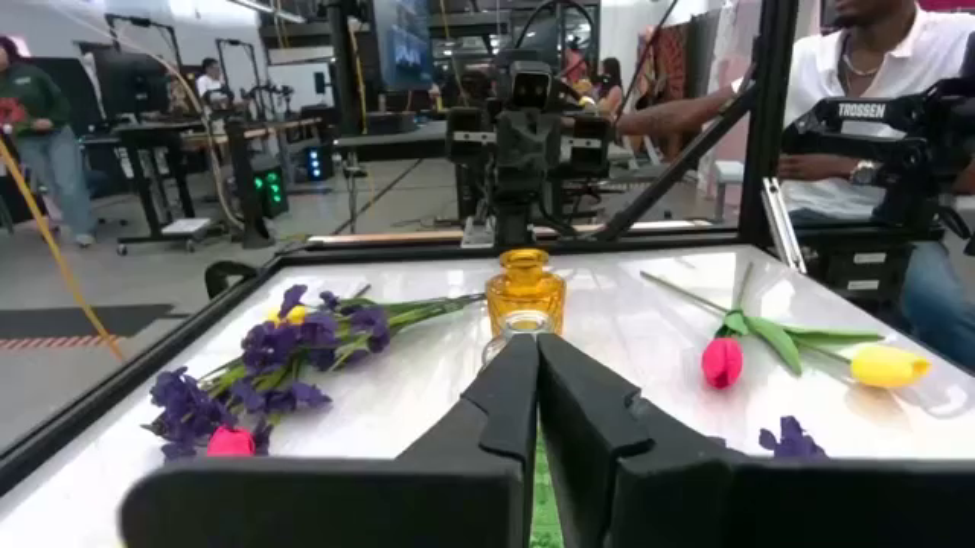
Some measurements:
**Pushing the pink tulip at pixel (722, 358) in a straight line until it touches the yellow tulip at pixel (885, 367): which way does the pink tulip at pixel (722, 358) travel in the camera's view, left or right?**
right

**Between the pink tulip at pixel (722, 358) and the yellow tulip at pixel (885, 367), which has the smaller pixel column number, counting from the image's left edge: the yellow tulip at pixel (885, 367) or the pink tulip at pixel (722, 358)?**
the pink tulip

